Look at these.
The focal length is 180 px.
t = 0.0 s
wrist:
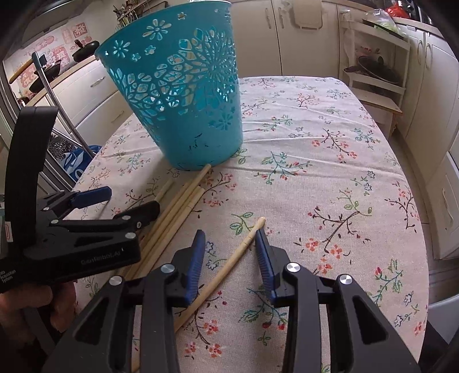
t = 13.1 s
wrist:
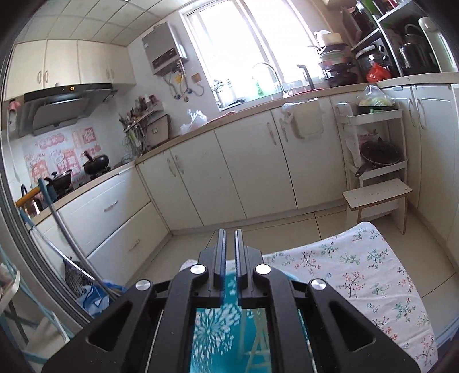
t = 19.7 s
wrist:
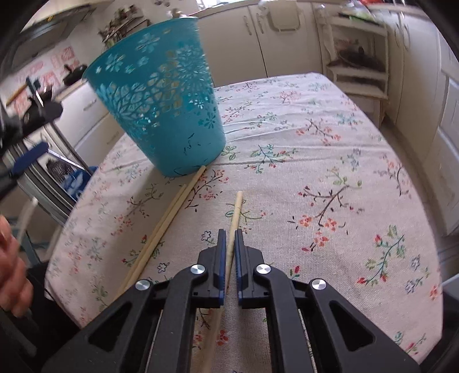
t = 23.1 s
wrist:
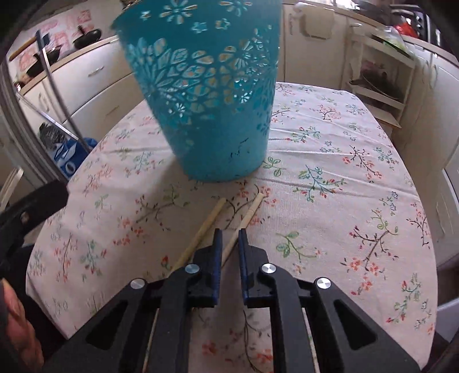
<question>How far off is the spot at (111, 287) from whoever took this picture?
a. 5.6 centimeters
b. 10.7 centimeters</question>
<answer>b</answer>
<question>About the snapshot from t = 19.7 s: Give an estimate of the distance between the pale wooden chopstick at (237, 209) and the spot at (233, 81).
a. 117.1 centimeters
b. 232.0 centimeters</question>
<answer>a</answer>
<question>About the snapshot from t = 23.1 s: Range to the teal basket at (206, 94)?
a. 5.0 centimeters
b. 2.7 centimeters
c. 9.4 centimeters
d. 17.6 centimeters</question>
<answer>c</answer>
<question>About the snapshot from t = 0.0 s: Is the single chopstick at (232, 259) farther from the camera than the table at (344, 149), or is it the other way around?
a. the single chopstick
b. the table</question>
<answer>b</answer>
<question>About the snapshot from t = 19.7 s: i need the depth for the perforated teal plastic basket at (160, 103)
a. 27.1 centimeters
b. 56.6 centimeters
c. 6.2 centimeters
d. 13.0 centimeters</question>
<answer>d</answer>
